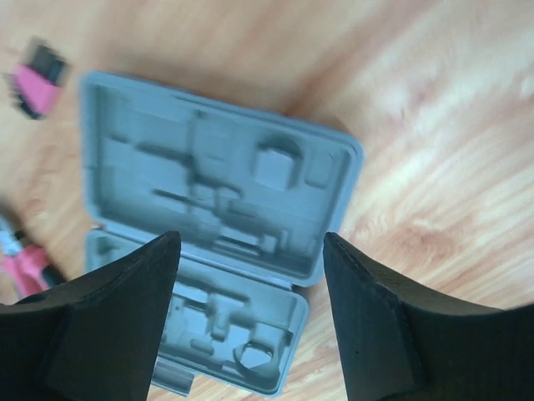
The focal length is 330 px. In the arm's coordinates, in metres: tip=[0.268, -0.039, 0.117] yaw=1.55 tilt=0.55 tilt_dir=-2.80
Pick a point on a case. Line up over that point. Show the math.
Case: at (253, 184)
Going straight down, the gripper lands at: (281, 184)
Error right in the image ≈ -0.023 m
Error up in the image ≈ -0.005 m
Image right, in the arm's axes = (cos(yaw), sin(yaw)) = (cos(1.55), sin(1.55)) = (0.021, 1.000)
Image up, in the arm's axes = (-sin(yaw), cos(yaw)) = (-1.000, 0.021)
Move = error right × image right + error up × image up = -0.023 × (0.021, 1.000) + (-0.005) × (-1.000, 0.021) = (0.005, -0.023) m
New position = tip + move = (0.268, -0.039) + (0.005, -0.023) = (0.273, -0.062) m
Length of the move = √(0.005² + (-0.023)²) = 0.024 m
Lined up to begin with (within 0.02 m)? 0.024 ≥ 0.02, so no
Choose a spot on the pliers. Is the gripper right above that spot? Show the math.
Pliers: at (27, 263)
Going straight down, the gripper lands at: (281, 184)
Error right in the image ≈ -0.250 m
Error up in the image ≈ -0.100 m
Image right, in the arm's axes = (cos(yaw), sin(yaw)) = (cos(1.55), sin(1.55)) = (0.021, 1.000)
Image up, in the arm's axes = (-sin(yaw), cos(yaw)) = (-1.000, 0.021)
Move = error right × image right + error up × image up = -0.250 × (0.021, 1.000) + (-0.100) × (-1.000, 0.021) = (0.095, -0.252) m
New position = tip + move = (0.268, -0.039) + (0.095, -0.252) = (0.363, -0.291) m
Length of the move = √(0.095² + (-0.252)²) = 0.269 m
Lined up (within 0.02 m)? 0.269 ≥ 0.02, so no
